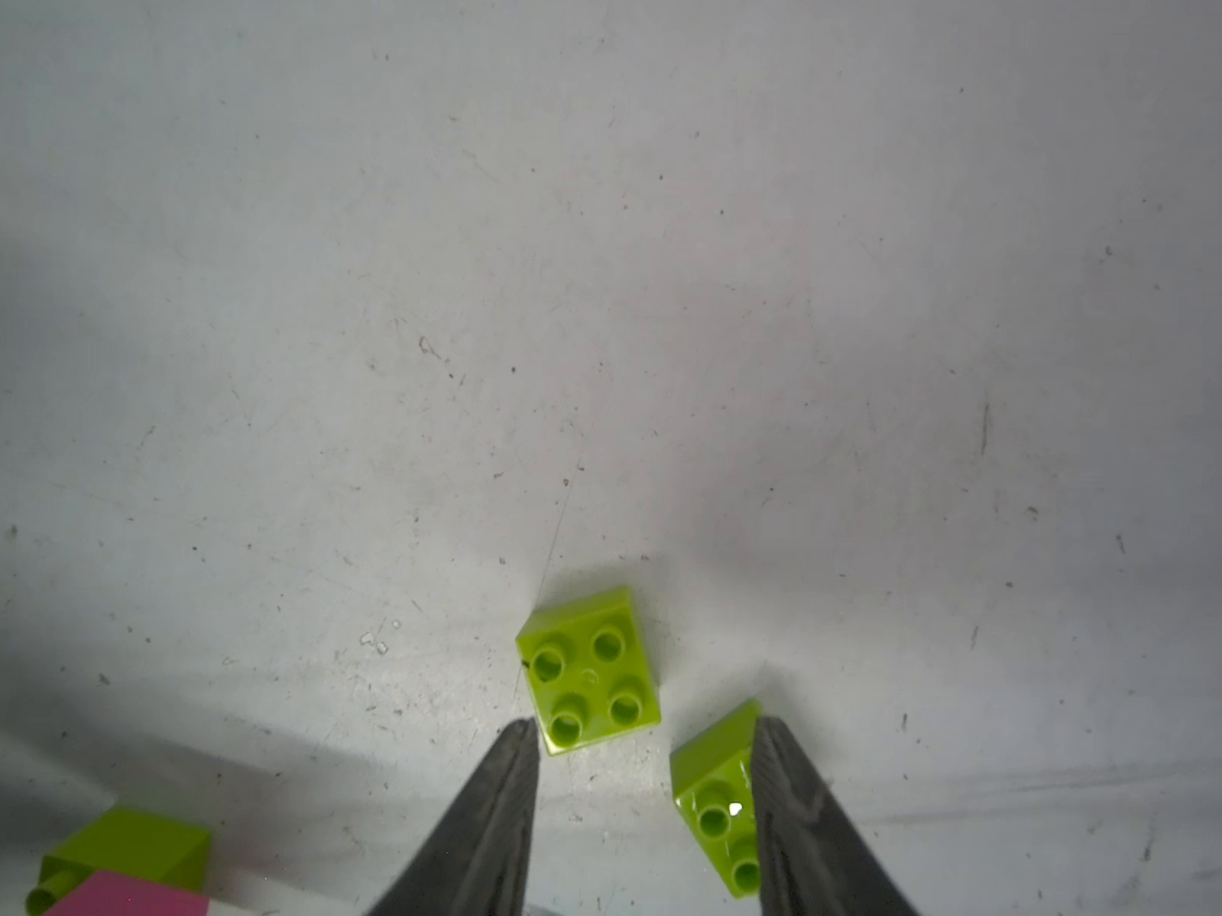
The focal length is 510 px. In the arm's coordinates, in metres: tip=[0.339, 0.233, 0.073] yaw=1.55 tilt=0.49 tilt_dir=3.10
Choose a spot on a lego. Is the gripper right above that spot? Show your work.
Lego: at (585, 659)
Going straight down, the gripper lands at: (649, 667)
Gap right in the picture ≈ -0.017 m
Gap up in the picture ≈ 0.002 m
Picture right, in the arm's axes = (cos(yaw), sin(yaw)) = (cos(1.55), sin(1.55)) = (0.021, 1.000)
Picture up, in the arm's axes = (-sin(yaw), cos(yaw)) = (-1.000, 0.021)
Move = gap right × picture right + gap up × picture up = -0.017 × (0.021, 1.000) + 0.002 × (-1.000, 0.021) = (-0.002, -0.017) m
Target = tip + move = (0.339, 0.233) + (-0.002, -0.017) = (0.337, 0.216) m
Distance to move = √((-0.002)² + (-0.017)²) = 0.017 m
Lined up (within 0.02 m)? 0.017 < 0.02, so yes
